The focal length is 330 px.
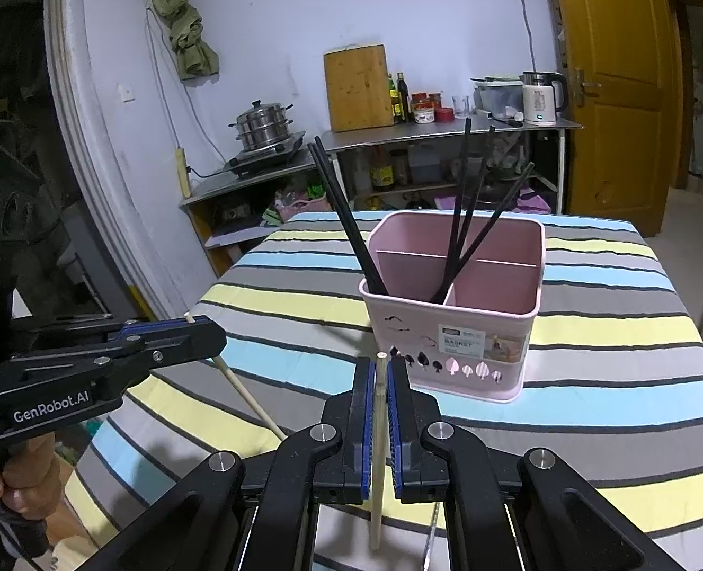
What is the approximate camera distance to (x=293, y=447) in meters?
0.073

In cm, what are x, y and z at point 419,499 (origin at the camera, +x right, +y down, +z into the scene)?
(1.5, 5.2, 6.6)

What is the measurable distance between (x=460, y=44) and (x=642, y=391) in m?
1.702

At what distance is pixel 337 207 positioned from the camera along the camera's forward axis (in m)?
0.261

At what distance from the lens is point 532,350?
299mm

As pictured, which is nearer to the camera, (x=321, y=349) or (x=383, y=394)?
(x=383, y=394)

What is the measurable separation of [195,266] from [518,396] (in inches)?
59.59

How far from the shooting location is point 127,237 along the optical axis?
42.82 inches

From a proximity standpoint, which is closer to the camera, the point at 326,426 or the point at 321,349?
the point at 326,426

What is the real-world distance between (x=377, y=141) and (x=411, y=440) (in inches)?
50.13

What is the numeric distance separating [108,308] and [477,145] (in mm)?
2465

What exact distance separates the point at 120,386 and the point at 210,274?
63.16 inches

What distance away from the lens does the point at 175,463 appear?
27.9cm

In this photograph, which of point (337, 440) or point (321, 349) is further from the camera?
point (321, 349)

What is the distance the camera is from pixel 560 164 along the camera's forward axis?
1158 mm

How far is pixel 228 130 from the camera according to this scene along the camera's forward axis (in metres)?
1.577

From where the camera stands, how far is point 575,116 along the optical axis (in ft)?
3.571

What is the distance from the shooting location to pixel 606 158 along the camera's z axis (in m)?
1.174

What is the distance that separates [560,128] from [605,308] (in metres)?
1.136

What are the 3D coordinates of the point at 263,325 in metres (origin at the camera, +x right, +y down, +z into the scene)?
(-0.120, 0.054, 0.433)

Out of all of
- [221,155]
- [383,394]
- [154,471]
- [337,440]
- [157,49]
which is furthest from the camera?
[221,155]

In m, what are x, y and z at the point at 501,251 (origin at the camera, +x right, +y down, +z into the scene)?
(0.136, -0.031, 0.275)

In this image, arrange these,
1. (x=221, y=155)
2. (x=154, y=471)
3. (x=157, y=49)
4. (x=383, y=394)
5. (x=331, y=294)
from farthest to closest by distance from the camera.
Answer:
(x=221, y=155) > (x=157, y=49) > (x=331, y=294) > (x=154, y=471) > (x=383, y=394)
